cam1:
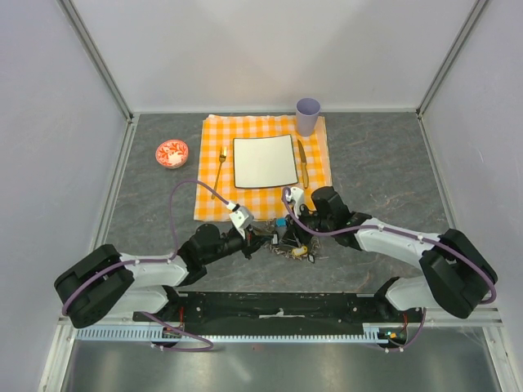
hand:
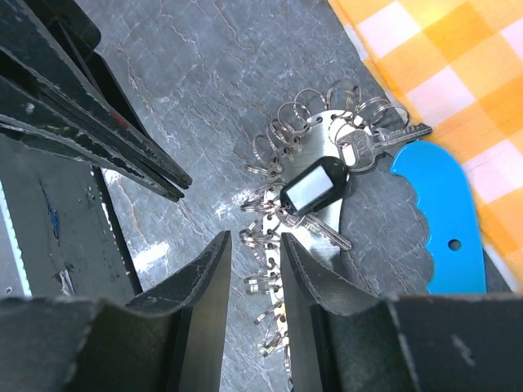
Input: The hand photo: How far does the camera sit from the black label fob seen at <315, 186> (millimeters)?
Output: around 193 millimeters
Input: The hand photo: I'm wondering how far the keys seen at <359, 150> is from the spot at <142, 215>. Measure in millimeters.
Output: around 174 millimeters
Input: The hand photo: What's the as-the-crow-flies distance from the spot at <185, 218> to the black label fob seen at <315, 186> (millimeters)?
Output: around 104 millimeters
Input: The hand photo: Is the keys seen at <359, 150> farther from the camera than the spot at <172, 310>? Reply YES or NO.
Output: YES
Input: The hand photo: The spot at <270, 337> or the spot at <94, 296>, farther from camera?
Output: the spot at <94, 296>
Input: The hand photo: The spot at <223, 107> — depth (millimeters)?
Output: around 234 millimeters
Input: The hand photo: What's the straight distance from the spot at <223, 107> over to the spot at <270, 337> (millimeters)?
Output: around 164 millimeters
